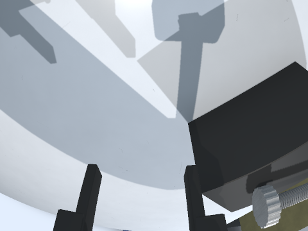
Depth to the box located at (267, 137), please.
(A) 5.9 cm
(B) 11.4 cm
(C) 3.1 cm
(B)
Sideways distance, fingertips to the box located at (267, 137)?
(A) left 9.8 cm
(B) right 9.8 cm
(B)
